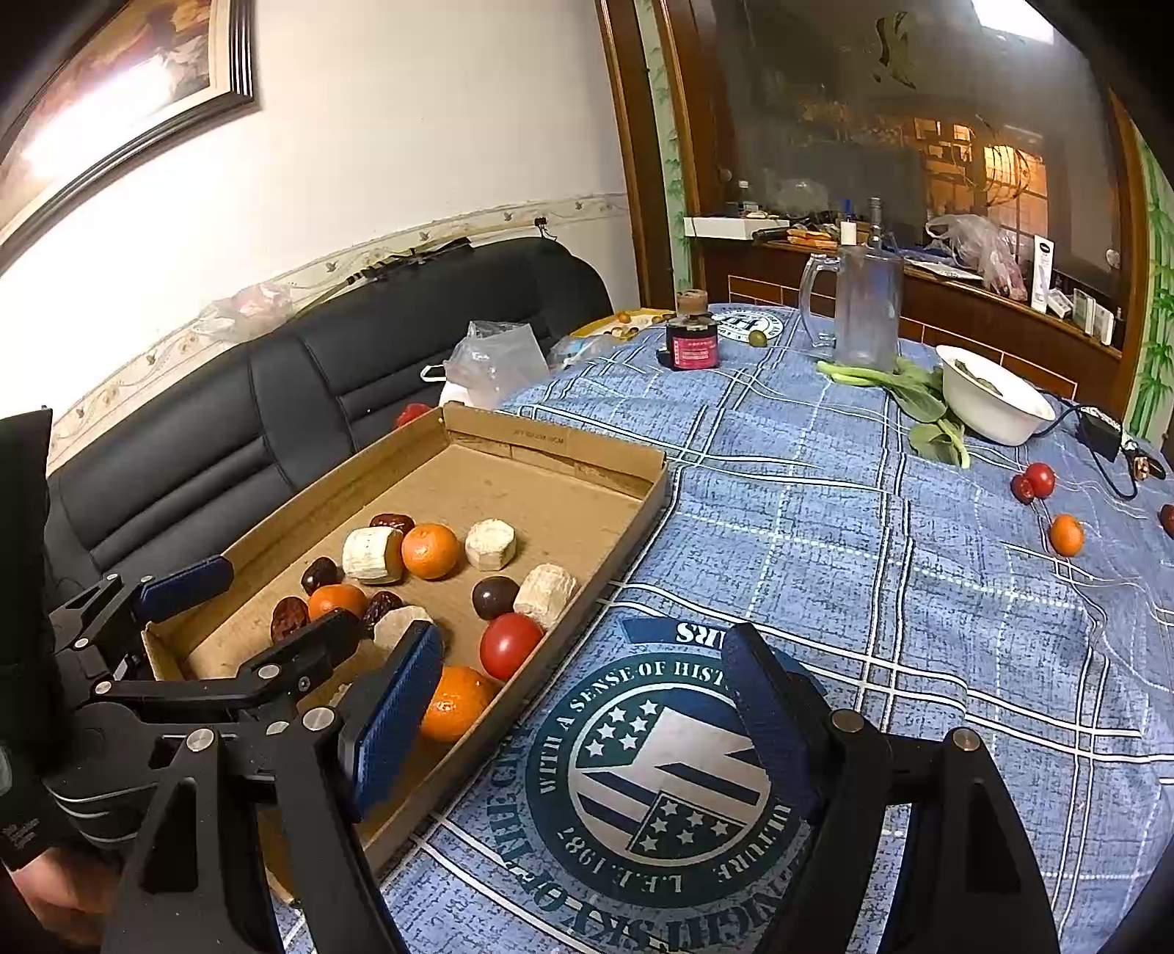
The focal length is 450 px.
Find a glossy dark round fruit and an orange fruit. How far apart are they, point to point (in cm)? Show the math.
Glossy dark round fruit: pixel (495, 594), depth ~ 21.7 cm
Orange fruit: pixel (462, 693), depth ~ 16.8 cm
Gap in the image plane ~ 3.3 cm
Depth gap = 21.7 - 16.8 = 4.9 cm
Distance = sqrt(gap in the image plane**2 + depth gap**2) = sqrt(3.3**2 + 4.9**2) = 5.9 cm
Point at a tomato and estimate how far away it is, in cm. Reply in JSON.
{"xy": [511, 637], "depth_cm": 19.4}
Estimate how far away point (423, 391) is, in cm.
103.9
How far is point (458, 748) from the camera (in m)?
0.14
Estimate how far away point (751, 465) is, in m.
0.32
